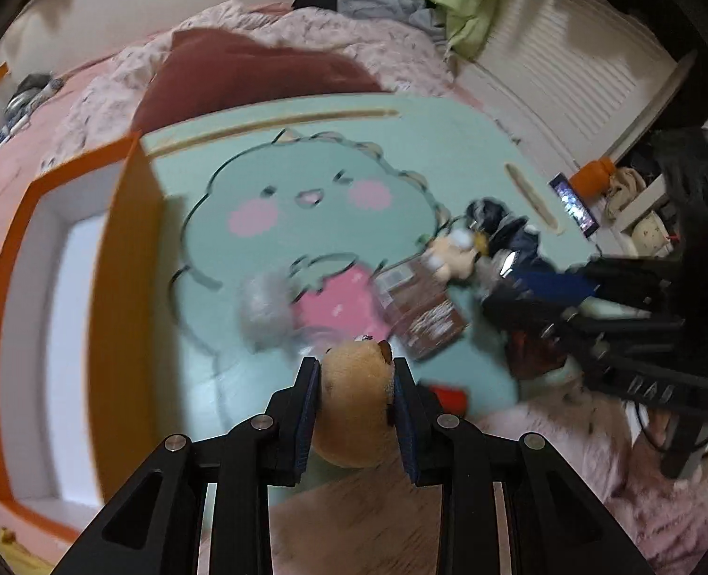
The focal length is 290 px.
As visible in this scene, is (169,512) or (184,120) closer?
(169,512)

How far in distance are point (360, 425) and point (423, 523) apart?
0.298ft

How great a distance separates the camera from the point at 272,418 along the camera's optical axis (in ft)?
0.246

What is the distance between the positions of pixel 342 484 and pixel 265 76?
1.273 ft

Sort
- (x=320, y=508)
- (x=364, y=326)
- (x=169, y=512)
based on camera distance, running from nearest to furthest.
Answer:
(x=169, y=512), (x=320, y=508), (x=364, y=326)

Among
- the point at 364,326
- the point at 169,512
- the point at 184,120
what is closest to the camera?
the point at 169,512

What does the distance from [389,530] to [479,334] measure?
14.4 cm

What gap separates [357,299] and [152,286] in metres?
0.143

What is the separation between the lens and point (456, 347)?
187mm

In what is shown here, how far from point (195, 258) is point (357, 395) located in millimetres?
153

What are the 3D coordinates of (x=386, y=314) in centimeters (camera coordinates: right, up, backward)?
(2.0, -1.7, -17.8)

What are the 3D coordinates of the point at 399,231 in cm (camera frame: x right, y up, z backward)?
(3.5, 4.3, -22.2)

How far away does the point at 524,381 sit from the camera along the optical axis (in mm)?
180

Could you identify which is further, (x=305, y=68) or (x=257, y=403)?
(x=305, y=68)

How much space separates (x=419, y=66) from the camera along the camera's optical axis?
24.71 inches

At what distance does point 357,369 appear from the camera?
10.7 centimetres

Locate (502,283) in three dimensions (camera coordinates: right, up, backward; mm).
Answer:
(86, 3, -153)

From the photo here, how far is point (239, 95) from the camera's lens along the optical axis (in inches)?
10.31

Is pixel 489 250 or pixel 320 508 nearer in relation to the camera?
pixel 320 508

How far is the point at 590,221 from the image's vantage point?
1.608 feet

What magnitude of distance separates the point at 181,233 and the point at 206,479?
0.186 meters

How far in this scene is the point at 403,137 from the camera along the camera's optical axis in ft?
0.926

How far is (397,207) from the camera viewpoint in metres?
0.234
